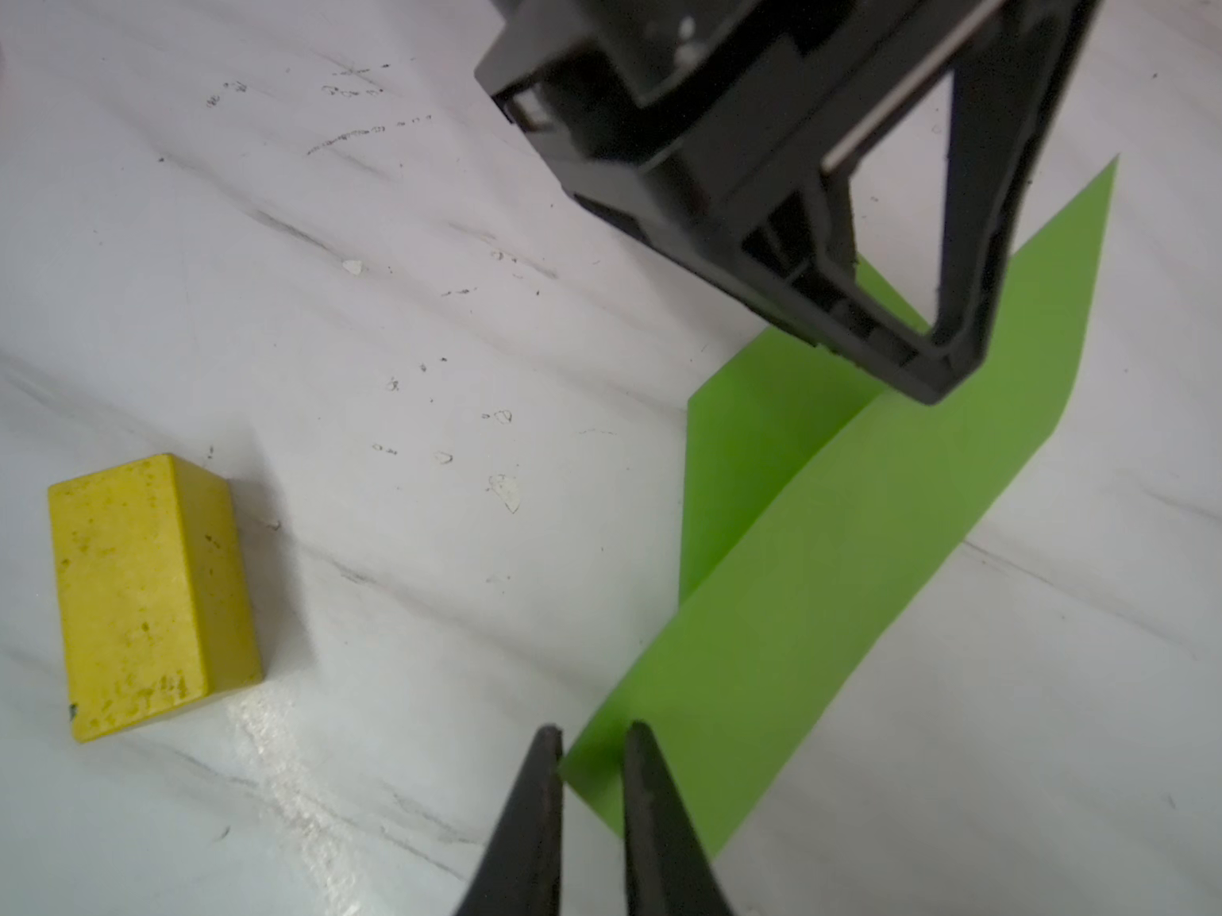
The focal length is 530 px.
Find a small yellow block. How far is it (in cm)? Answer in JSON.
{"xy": [159, 646], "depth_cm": 12.6}
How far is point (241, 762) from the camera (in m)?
0.147
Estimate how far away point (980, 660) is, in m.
0.177
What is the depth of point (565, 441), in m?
0.182
